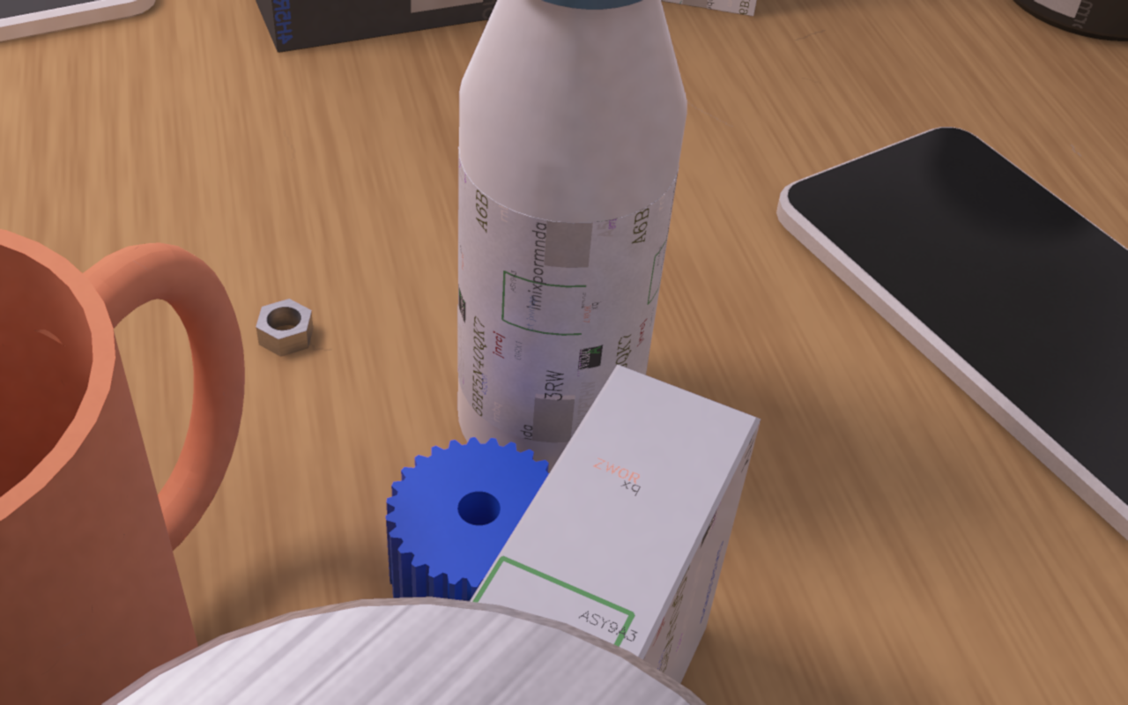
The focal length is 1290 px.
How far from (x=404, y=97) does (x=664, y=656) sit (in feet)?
0.80

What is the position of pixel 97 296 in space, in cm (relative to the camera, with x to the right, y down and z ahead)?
(-6.9, -0.8, 19.0)

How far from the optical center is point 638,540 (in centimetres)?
21.1

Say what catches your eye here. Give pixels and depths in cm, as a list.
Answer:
- nut (282,317): 33.7 cm

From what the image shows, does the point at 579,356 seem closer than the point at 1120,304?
Yes

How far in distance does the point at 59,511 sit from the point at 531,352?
123mm

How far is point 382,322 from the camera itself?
0.34 m

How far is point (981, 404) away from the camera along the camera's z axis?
1.088 feet

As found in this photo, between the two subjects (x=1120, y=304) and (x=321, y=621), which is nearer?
(x=321, y=621)

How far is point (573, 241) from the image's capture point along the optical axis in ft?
0.83

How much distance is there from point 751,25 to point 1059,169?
117 mm

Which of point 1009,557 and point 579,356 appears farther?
point 1009,557

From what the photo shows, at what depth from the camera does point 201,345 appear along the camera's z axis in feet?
0.81

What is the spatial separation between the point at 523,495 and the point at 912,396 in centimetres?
11.8

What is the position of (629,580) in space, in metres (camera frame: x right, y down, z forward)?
(0.010, 0.036, 0.205)

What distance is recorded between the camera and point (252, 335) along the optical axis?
1.101 ft

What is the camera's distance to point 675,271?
0.36m

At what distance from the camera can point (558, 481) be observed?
0.22 metres
